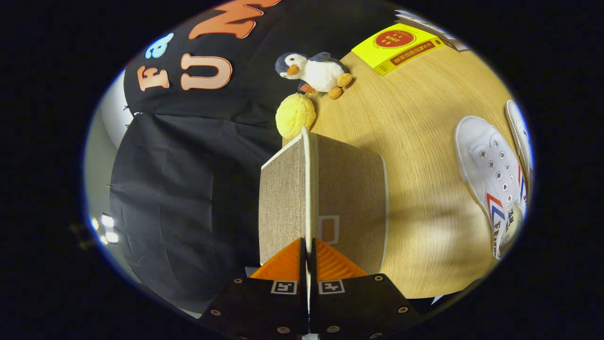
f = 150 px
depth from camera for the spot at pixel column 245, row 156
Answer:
Close to 39.7 in.
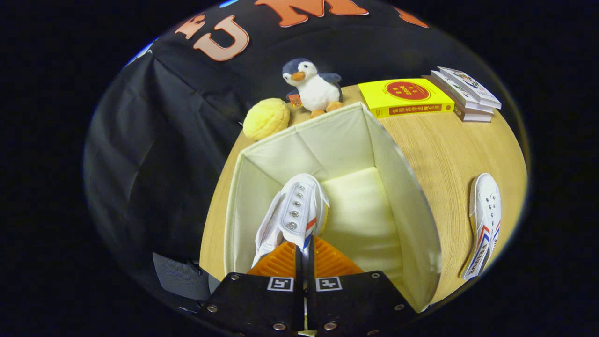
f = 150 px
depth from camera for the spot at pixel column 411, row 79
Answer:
Close to 12.4 in.
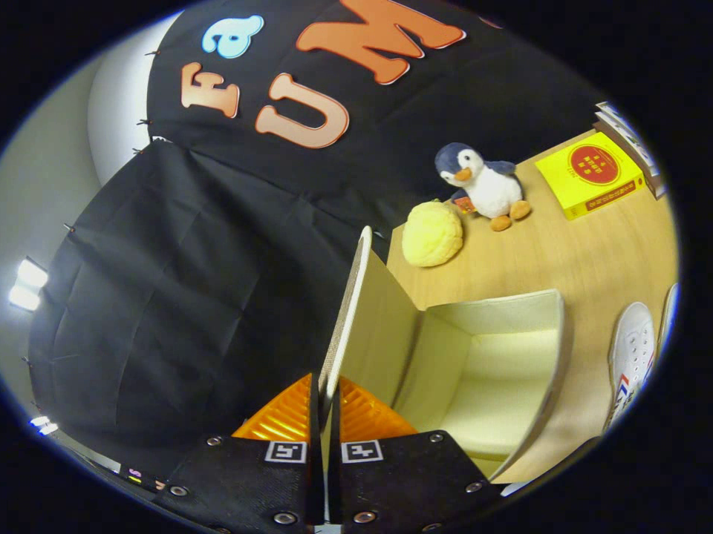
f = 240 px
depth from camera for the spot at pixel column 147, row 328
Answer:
Close to 25.0 in.
